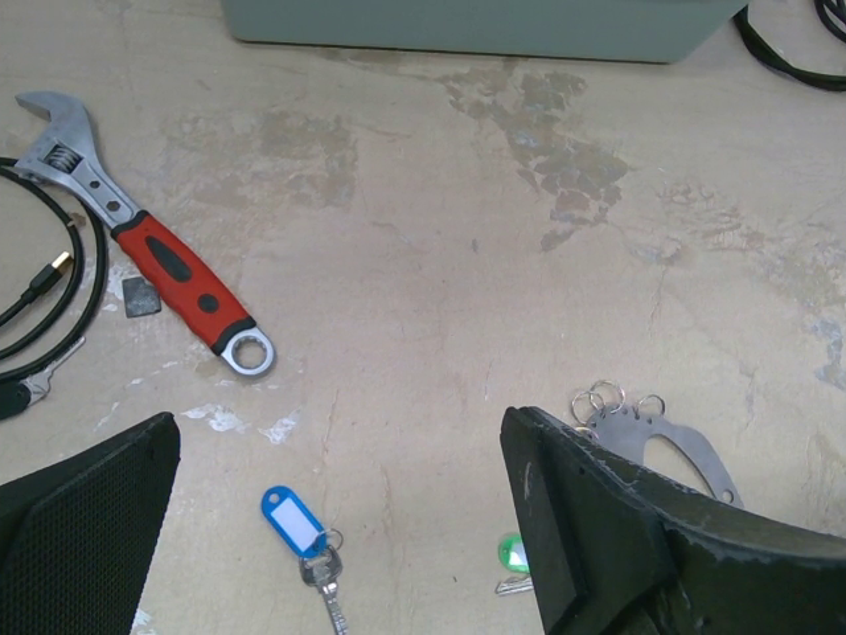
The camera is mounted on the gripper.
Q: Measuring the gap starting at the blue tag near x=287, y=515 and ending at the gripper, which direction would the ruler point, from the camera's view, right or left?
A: right
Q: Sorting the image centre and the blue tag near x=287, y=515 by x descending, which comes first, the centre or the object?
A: the centre
